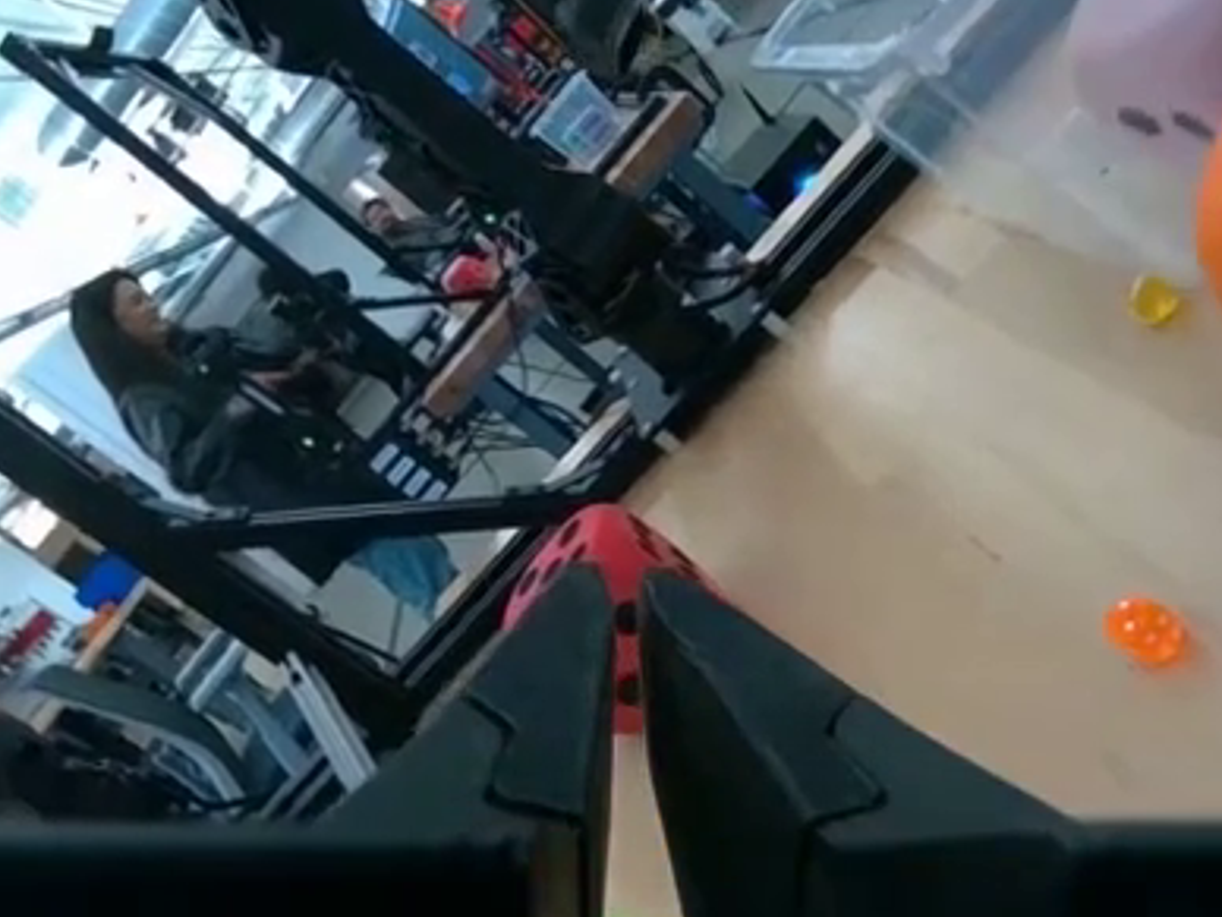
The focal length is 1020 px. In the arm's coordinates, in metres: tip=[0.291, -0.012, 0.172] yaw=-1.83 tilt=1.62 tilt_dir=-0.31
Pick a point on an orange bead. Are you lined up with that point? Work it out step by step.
Orange bead: at (1147, 628)
Going straight down, the gripper lands: below the picture
Gap right in the picture ~ 0.038 m
Gap up in the picture ~ 0.156 m
Picture right, in the arm's axes = (cos(yaw), sin(yaw)) = (cos(-1.83), sin(-1.83)) = (-0.256, -0.967)
Picture up, in the arm's axes = (-sin(yaw), cos(yaw)) = (0.967, -0.256)
Move = gap right * picture right + gap up * picture up = 0.038 * (-0.256, -0.967) + 0.156 * (0.967, -0.256) = (0.141, -0.077) m
Target = tip + move = (0.291, -0.012) + (0.141, -0.077) = (0.432, -0.089) m
Length of the move = sqrt(0.141**2 + (-0.077)**2) = 0.161 m
Lined up (within 0.02 m)? 0.161 >= 0.02, so no
